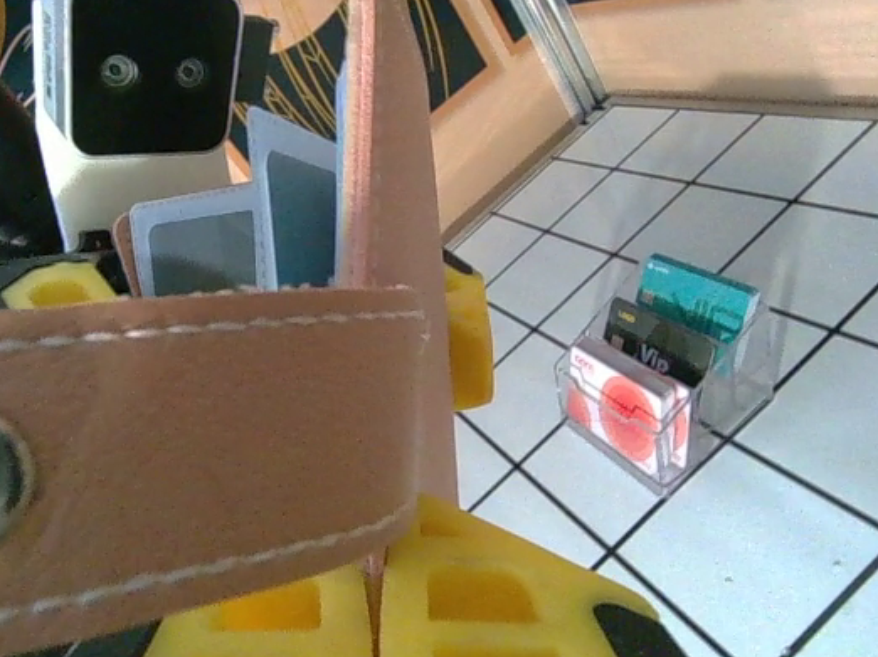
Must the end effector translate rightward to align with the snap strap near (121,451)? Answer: no
